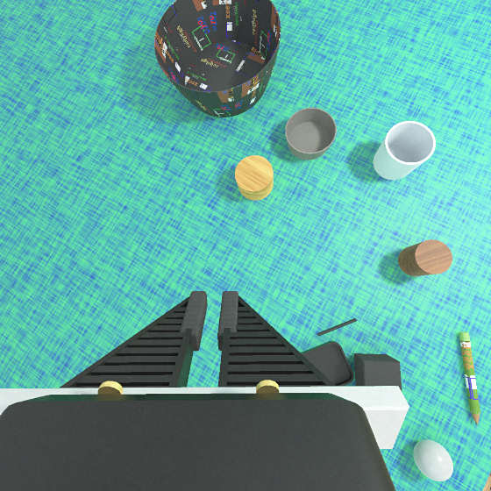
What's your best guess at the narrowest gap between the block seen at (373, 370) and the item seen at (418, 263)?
4.3 in

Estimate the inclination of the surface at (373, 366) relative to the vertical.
90°

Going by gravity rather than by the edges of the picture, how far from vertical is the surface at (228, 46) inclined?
90°

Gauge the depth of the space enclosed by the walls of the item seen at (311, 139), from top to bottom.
1.0 in

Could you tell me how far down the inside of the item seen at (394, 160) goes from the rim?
2.0 in

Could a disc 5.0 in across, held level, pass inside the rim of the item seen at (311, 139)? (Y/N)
N

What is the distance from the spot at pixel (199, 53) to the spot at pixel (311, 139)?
9.6 in

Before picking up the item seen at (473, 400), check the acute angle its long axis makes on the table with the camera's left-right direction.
89°

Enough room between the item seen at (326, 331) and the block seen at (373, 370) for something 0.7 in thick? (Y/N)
Y

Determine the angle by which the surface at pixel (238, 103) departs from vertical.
15°

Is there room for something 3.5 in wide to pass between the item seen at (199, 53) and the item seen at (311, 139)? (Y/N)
N

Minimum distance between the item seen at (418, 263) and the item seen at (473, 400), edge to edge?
3.2 in

